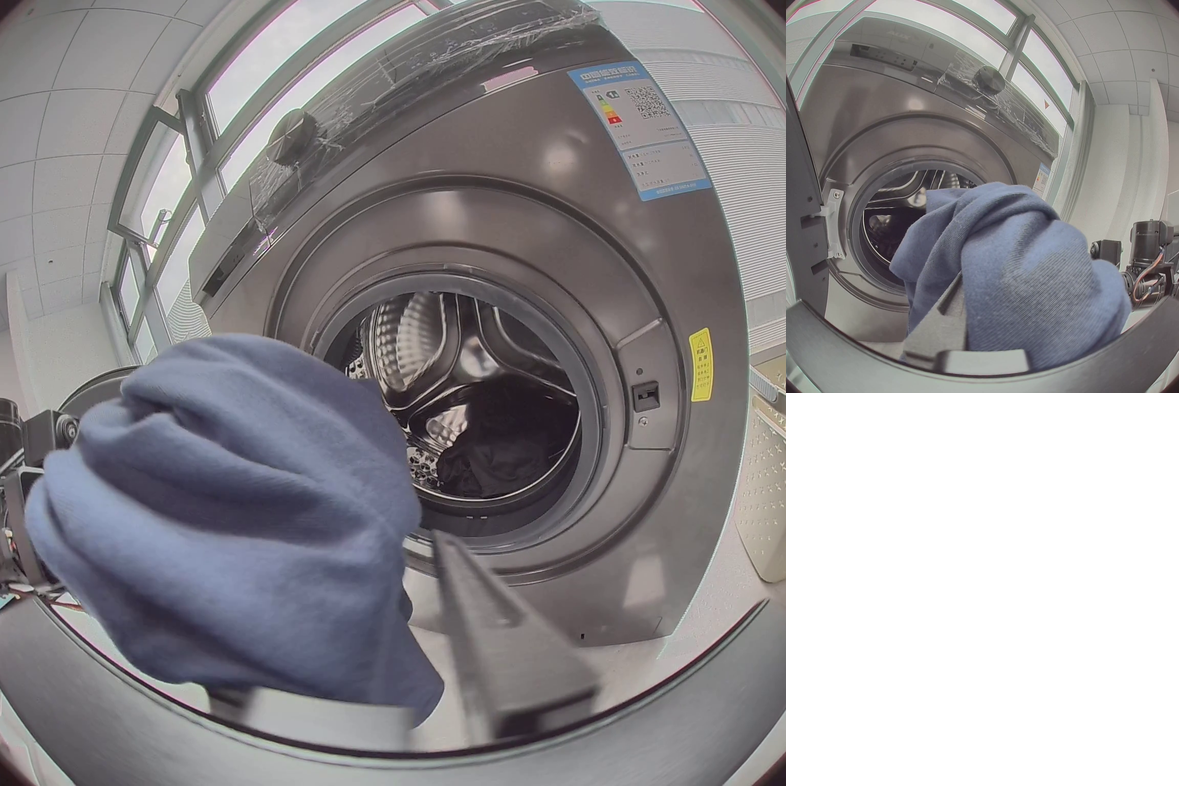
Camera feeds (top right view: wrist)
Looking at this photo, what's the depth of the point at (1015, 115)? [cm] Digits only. 24.8
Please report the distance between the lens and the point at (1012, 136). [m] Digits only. 0.264
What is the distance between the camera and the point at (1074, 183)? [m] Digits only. 1.755
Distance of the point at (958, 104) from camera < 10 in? yes
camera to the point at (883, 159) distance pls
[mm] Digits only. 168
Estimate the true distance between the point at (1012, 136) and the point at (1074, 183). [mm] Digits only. 1991
